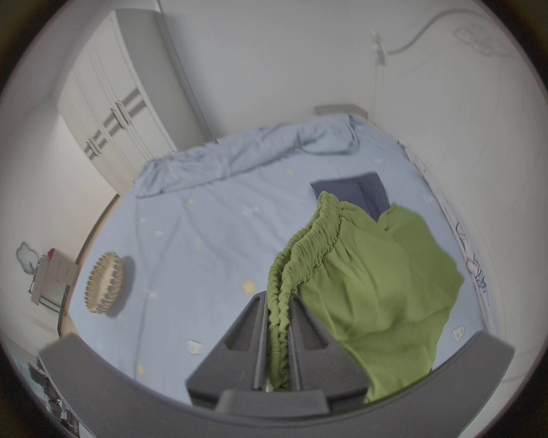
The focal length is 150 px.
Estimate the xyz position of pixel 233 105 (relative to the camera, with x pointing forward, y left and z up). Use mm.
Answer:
(1178, 389, 1100)

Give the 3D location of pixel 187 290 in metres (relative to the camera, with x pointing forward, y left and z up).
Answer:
(0.344, 0.235, -0.194)

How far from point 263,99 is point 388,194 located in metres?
1.342

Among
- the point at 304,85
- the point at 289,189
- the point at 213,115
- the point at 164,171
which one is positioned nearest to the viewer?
the point at 289,189

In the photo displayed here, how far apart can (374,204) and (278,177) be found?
34.7 cm

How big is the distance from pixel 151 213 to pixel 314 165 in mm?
800

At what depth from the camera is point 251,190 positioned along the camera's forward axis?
535 millimetres

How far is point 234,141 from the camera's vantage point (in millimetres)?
738

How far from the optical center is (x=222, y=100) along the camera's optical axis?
1.138 m

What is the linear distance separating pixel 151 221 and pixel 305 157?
0.761 metres

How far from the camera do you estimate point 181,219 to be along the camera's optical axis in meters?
0.522

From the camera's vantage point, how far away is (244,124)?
134.7 centimetres

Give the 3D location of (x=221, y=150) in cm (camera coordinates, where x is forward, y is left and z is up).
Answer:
(71.0, 27.3, 36.4)

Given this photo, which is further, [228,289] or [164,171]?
[164,171]

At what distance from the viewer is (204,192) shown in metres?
0.601

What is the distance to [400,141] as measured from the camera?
526 millimetres

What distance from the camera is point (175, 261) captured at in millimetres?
409

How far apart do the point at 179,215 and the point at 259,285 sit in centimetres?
44.8

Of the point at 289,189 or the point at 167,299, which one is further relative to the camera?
the point at 289,189

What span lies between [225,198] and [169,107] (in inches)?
46.14

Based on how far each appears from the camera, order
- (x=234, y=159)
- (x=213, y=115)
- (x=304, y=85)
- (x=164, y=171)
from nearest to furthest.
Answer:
(x=234, y=159) → (x=164, y=171) → (x=304, y=85) → (x=213, y=115)

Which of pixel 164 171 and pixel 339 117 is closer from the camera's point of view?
pixel 339 117

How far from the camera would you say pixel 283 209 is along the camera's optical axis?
0.449 m
